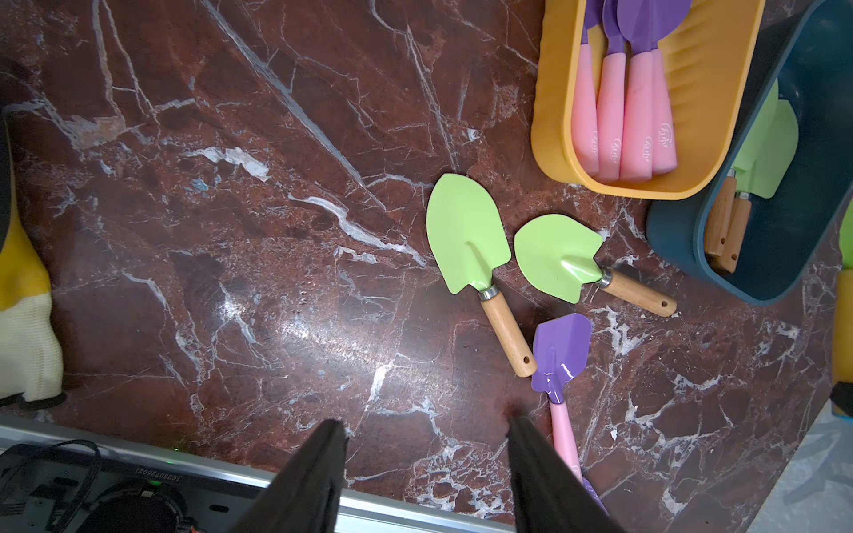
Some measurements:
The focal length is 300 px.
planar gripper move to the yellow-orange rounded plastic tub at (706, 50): right: 24.6 cm, up: 12.7 cm
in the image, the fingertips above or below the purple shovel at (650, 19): below
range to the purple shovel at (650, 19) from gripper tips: 35.3 cm
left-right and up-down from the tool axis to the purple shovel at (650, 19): right: 19.4 cm, up: 14.9 cm
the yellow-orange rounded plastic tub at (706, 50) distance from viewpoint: 26.1 cm
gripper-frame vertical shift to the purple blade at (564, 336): down: 11.4 cm
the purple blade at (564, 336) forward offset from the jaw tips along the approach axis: 18.4 cm
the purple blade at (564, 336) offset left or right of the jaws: right: 14.5 cm
